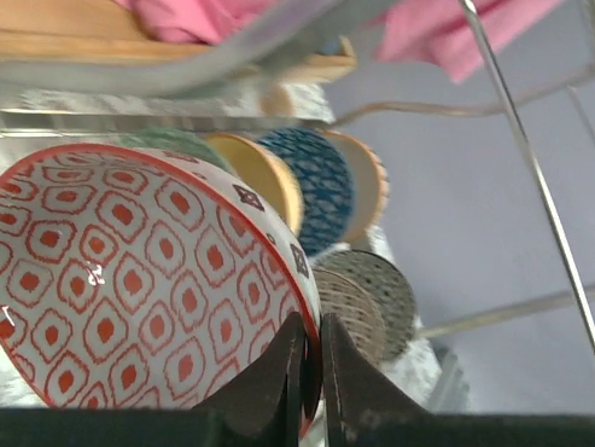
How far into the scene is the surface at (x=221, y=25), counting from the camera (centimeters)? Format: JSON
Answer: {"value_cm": 50.3}
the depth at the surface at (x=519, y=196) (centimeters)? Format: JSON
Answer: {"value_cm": 70.1}
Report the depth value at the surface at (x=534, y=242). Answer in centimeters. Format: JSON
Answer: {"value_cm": 70.8}
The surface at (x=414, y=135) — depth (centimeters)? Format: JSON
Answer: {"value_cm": 75.7}
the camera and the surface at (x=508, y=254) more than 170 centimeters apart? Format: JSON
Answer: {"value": false}
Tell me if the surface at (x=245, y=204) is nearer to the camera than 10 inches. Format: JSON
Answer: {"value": true}
